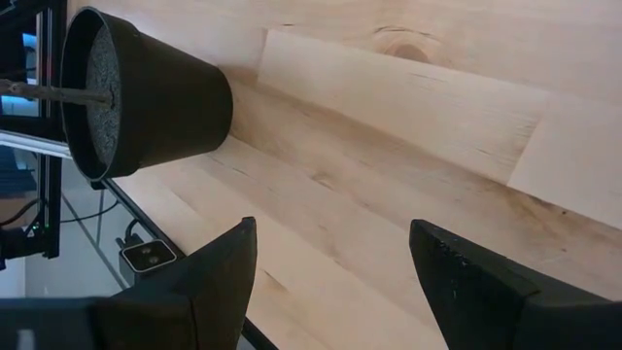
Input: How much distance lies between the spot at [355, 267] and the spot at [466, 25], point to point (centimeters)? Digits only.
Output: 15.8
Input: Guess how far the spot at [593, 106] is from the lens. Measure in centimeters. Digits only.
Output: 13.3
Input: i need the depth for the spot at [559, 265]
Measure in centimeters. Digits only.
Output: 14.5
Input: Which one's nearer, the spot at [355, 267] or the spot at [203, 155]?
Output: spot at [355, 267]
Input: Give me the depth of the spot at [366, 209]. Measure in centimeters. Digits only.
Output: 20.5
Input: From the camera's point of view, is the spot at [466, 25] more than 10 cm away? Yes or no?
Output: yes
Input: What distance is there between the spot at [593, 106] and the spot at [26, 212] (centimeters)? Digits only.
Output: 89.1
